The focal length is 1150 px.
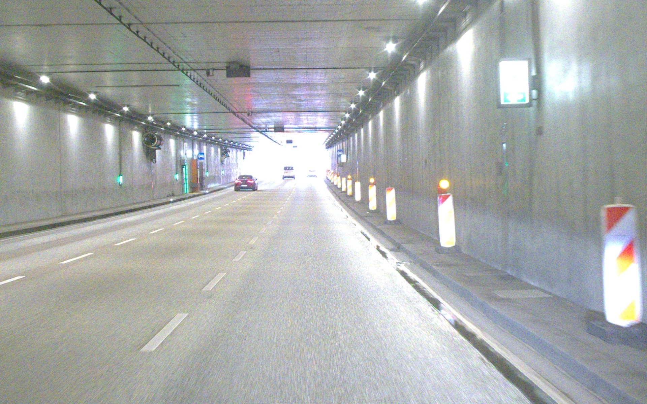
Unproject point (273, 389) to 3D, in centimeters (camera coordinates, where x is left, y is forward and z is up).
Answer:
(36, 868, -143)

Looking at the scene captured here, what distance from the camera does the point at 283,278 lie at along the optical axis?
62.4ft

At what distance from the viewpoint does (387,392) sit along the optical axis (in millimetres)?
8796

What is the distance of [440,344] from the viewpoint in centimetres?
1129

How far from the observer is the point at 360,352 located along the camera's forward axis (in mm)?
10601

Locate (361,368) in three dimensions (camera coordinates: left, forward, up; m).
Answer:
(-0.34, 9.85, -1.45)

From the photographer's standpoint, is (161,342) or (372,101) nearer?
(161,342)

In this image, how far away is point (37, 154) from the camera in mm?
39053

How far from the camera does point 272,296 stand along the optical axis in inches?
631

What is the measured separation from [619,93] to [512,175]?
6.59 meters

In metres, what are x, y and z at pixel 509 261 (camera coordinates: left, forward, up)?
(-2.94, 18.12, -0.99)

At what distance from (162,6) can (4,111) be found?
42.9 feet

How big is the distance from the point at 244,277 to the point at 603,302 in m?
7.88

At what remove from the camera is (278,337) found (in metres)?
11.6

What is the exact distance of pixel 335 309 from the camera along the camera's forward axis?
14.3 m

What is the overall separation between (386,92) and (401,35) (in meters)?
17.1

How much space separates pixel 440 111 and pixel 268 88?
1827 centimetres

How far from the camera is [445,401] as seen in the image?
27.0ft

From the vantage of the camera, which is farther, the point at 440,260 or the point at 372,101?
the point at 372,101

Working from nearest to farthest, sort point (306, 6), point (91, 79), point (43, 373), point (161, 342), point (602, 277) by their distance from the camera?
1. point (43, 373)
2. point (161, 342)
3. point (602, 277)
4. point (306, 6)
5. point (91, 79)

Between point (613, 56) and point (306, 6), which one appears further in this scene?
point (306, 6)

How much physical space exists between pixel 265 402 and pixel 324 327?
438 cm

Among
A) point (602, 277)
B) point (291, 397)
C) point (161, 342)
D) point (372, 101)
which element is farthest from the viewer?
point (372, 101)
